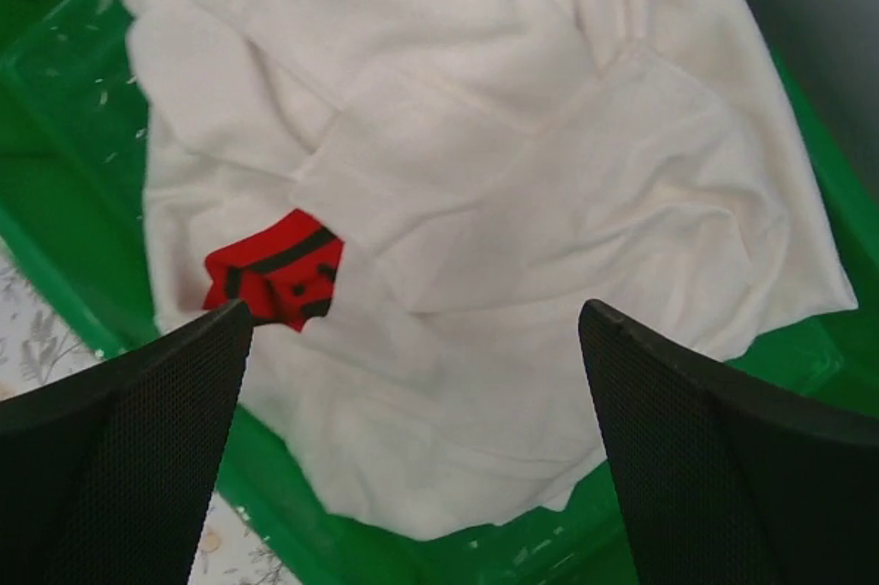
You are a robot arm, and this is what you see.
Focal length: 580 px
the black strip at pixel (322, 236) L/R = left
